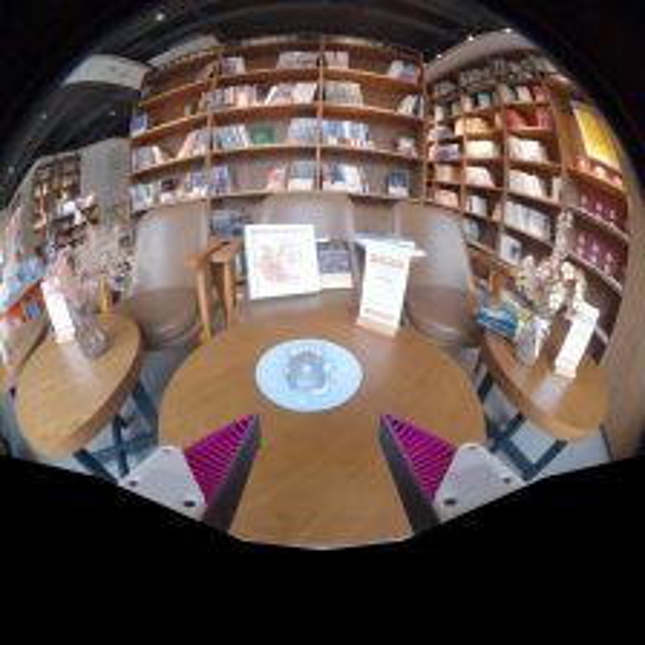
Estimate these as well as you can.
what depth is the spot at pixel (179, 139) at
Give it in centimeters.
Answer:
About 150.6 centimeters from the camera.
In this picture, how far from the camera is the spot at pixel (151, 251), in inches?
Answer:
It's roughly 39.9 inches from the lens.
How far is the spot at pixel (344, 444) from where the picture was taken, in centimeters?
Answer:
It's 33.6 centimeters away.
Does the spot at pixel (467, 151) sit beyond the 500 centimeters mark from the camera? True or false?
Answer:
false
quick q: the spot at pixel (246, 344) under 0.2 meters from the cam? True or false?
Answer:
false
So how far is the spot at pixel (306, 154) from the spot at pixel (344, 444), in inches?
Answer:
About 84.7 inches.
